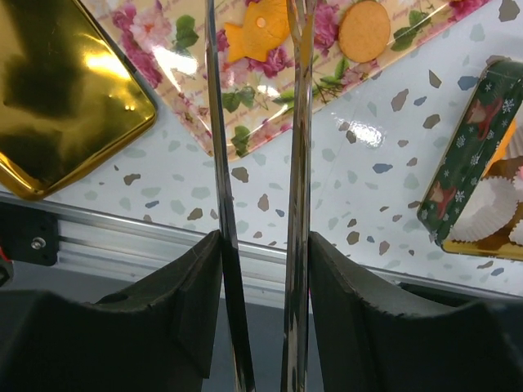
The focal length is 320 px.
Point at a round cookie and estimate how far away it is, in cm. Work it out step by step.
Pixel: (365, 30)
Edge pixels: (338, 31), (390, 31)
Size in the image = 390 − 338 = 52 px
True size ≈ 4.1 cm
Distance from the camera = focal length × true size ÷ size in the image = 320 × 4.1 ÷ 52 = 25.2 cm
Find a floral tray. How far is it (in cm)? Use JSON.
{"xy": [261, 107], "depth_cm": 28.3}
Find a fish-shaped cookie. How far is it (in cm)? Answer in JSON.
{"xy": [257, 34], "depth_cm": 25.1}
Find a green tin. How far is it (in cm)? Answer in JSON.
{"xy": [470, 139], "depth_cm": 27.9}
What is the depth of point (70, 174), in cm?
31.1
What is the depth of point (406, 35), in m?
0.25
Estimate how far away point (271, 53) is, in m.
0.26
